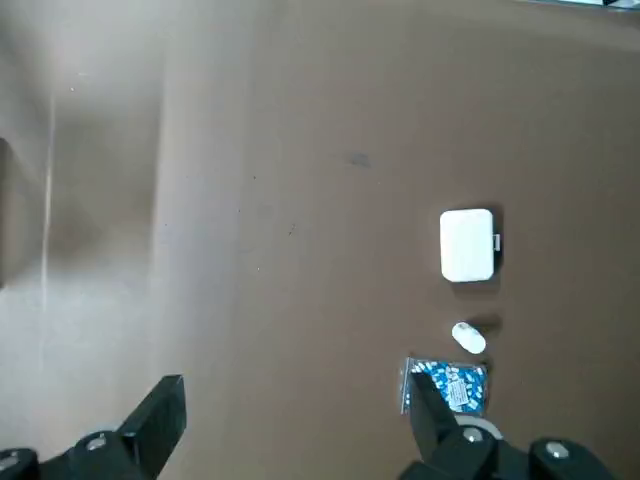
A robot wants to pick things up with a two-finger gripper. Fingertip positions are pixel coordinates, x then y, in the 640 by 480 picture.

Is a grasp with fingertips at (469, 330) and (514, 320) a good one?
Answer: No

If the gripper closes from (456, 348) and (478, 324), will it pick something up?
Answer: Yes

